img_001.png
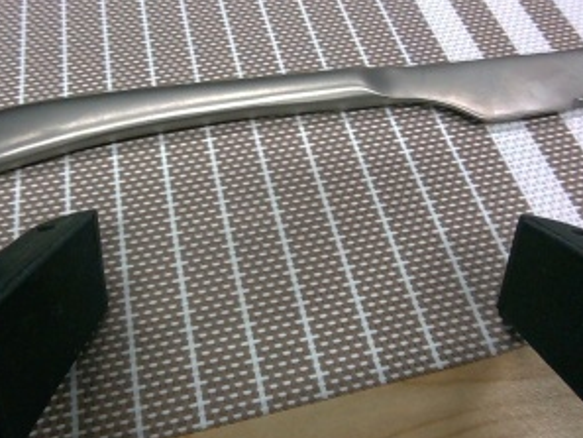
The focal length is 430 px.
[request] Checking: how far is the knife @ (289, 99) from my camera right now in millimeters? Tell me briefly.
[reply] Maybe 115 mm.
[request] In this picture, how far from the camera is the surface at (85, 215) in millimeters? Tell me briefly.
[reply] Roughly 78 mm from the viewpoint.
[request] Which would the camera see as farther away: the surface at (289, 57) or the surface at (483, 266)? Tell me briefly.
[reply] I think the surface at (289, 57).
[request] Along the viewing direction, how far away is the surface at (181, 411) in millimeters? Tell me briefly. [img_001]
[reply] It's roughly 85 mm from the lens.
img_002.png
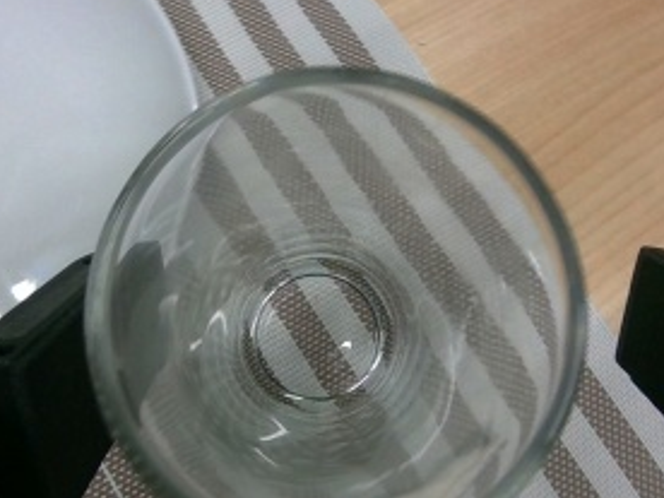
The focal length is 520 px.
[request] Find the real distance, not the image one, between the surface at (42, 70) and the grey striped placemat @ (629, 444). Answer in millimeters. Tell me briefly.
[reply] 236 mm
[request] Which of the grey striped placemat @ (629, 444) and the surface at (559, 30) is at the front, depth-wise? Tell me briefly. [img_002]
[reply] The grey striped placemat @ (629, 444) is nearer the lens.
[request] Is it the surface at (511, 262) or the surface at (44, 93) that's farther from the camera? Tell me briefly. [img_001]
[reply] The surface at (44, 93) is deeper.
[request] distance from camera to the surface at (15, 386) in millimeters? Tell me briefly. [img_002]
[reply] 63 mm.
